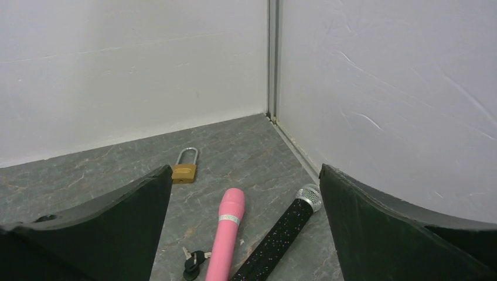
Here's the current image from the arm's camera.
<question>Sweeping a sheet leftward across the whole view, which ends up covered first: the black glittery tube at column 258, row 266 or the padlock?</question>
<answer>the black glittery tube</answer>
<question>Which is safer from a crop that removes the bottom part of the photo, the black glittery tube at column 258, row 266 or the padlock?</question>
<answer>the padlock</answer>
<question>If the padlock tows the black glittery tube at column 258, row 266 behind it, which way is the pair heading in the image, left or right?</question>
<answer>left</answer>
